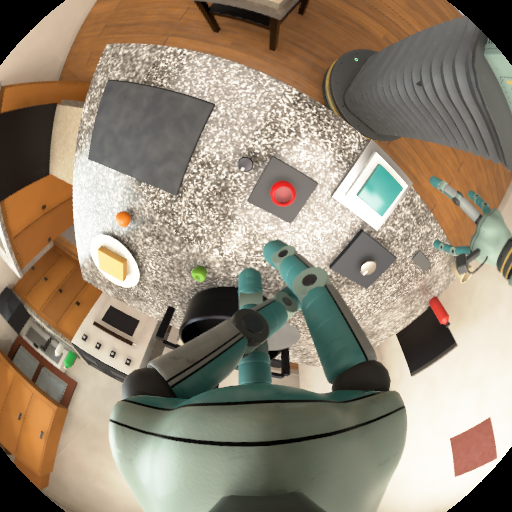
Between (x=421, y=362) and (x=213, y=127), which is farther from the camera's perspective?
(x=421, y=362)

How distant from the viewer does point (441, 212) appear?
1135 mm

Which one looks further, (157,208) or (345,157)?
(157,208)

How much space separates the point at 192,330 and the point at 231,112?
0.817 m

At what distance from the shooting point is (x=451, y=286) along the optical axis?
1475mm

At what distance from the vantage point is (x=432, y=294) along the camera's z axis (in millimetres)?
668

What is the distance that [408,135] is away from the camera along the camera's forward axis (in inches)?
18.63

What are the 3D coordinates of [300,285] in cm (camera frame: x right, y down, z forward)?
(2.0, 1.3, 8.5)

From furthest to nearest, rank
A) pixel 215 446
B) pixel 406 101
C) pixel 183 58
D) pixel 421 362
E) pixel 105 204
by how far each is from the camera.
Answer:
pixel 421 362
pixel 105 204
pixel 406 101
pixel 183 58
pixel 215 446

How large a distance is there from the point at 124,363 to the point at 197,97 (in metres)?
1.889

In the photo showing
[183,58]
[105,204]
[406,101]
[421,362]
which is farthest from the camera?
[421,362]

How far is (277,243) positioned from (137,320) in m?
1.984

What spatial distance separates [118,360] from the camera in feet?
3.971

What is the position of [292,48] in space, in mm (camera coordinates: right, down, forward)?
(214, -1219, 637)

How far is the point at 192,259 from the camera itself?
0.602 meters

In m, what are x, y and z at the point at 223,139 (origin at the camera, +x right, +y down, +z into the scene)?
(-0.076, -0.274, 0.391)

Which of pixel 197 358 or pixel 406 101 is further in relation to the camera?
pixel 406 101

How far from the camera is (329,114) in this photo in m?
0.339

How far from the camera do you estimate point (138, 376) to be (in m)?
0.040

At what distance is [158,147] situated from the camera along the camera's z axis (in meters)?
0.388

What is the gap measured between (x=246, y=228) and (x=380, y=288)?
1.869 ft

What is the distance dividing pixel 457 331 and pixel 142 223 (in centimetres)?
288.2

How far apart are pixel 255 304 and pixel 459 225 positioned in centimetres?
237.8
